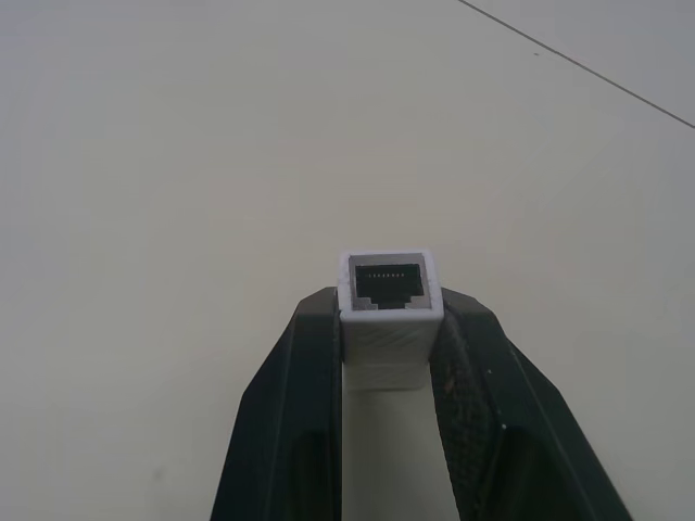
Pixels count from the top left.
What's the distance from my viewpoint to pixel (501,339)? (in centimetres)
6.9 cm or so.

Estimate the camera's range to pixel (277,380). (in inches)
It's about 2.6 in away.

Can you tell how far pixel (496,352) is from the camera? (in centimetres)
Roughly 6.7 cm.

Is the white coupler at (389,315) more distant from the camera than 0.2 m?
No.

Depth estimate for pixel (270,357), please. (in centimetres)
It's about 6.9 cm away.

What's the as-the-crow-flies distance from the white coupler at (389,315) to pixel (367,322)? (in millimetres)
4 mm or so.

